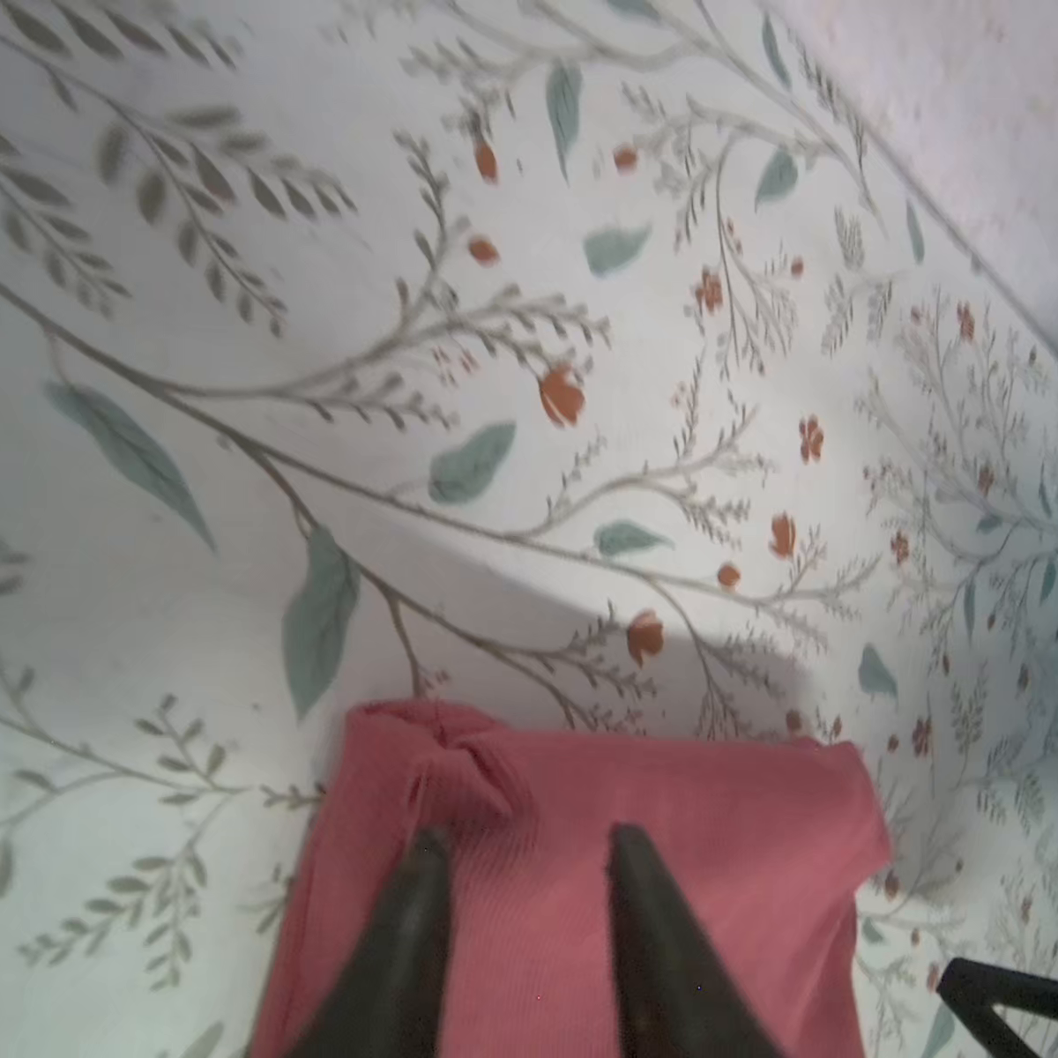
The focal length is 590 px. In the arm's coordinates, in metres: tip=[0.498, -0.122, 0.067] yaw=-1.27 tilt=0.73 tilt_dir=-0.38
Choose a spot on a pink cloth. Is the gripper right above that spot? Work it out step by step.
Pink cloth: pixel (766, 828)
Going straight down, the gripper lands at: (535, 866)
Error right in the picture ≈ 0.081 m
Error up in the picture ≈ -0.018 m (measured in the arm's xy plane; from this camera angle, the point appears above the landing spot)
Picture right, in the arm's axes = (cos(yaw), sin(yaw)) = (cos(-1.27), sin(-1.27)) = (0.296, -0.955)
Picture up, in the arm's axes = (-sin(yaw), cos(yaw)) = (0.955, 0.296)
Move = error right · picture right + error up · picture up = 0.081 · (0.296, -0.955) + (-0.018) · (0.955, 0.296) = (0.007, -0.083) m
Goal = tip + move = (0.498, -0.122) + (0.007, -0.083) = (0.505, -0.205) m
Length of the move = √(0.007² + (-0.083)²) = 0.083 m
Lined up (within 0.02 m)? 0.083 ≥ 0.02, so no
